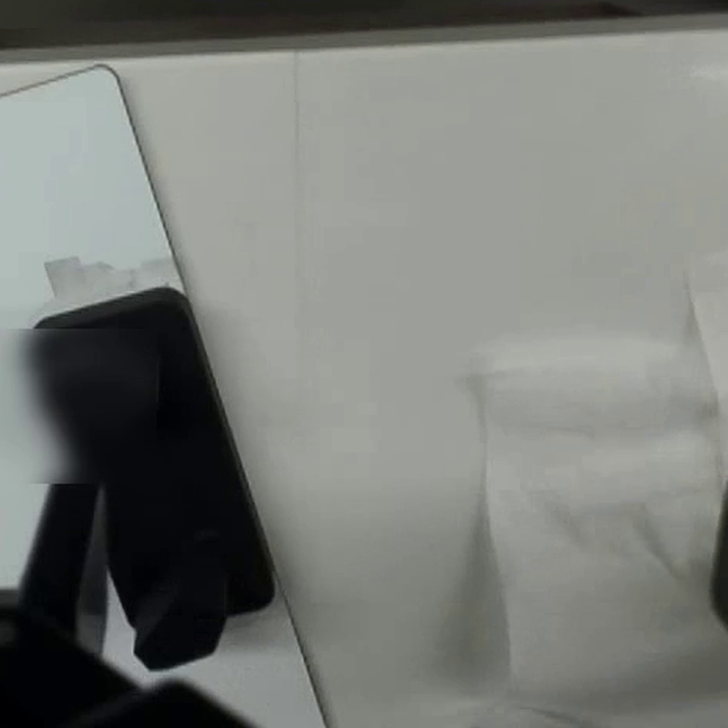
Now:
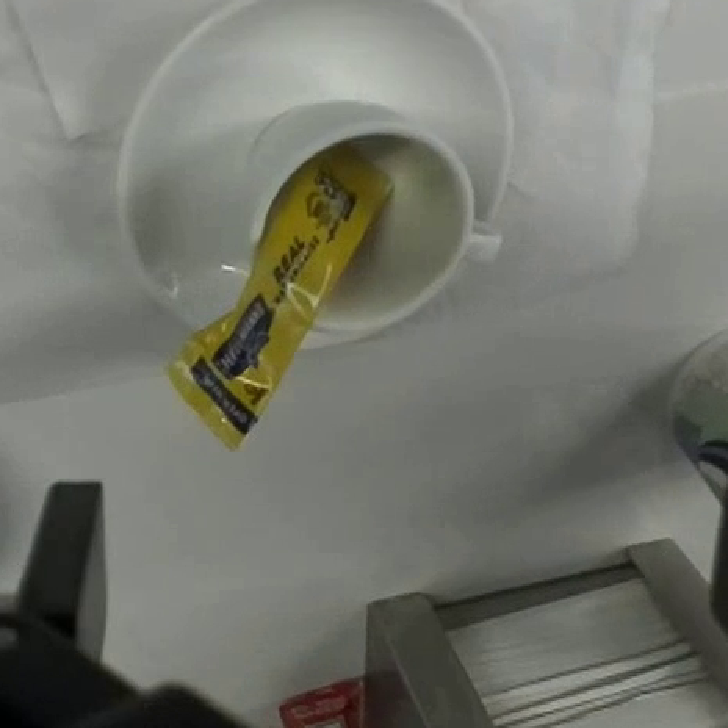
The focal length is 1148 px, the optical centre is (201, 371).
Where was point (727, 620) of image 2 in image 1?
on the gripper
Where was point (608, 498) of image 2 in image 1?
out of view
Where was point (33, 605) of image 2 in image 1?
on the gripper
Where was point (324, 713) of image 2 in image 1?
out of view
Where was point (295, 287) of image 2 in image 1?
out of view
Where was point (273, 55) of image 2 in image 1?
out of view
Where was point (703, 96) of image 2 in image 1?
out of view
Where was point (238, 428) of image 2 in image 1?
out of view
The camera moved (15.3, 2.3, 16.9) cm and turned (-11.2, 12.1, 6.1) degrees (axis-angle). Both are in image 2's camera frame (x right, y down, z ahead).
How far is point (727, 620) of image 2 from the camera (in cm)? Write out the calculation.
Same point in image 1: it moves with the camera, so can't triangulate
Depth by eye ≈ 15.8 cm
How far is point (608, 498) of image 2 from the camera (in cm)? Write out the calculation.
Same point in image 1: out of view, so can't triangulate
Depth by eye ≈ 47.6 cm
